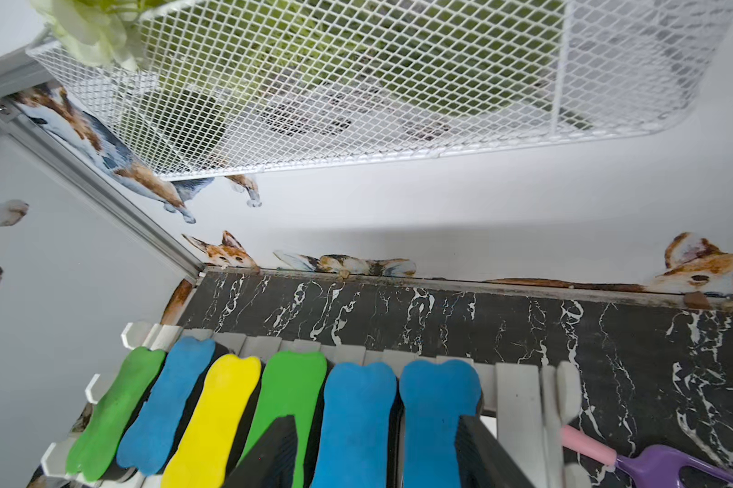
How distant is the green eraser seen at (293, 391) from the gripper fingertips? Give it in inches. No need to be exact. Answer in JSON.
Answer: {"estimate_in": 3}
